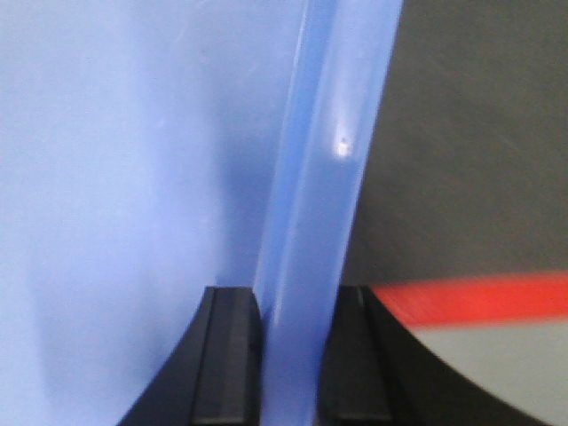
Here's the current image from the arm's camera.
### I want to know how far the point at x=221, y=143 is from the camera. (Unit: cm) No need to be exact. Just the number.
16

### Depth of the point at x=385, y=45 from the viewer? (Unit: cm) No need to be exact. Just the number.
10

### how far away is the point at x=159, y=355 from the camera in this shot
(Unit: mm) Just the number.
157

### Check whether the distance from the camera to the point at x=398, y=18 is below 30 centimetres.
yes

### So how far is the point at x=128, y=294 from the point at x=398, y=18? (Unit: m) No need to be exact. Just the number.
0.14

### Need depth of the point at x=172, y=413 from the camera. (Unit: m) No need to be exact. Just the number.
0.07

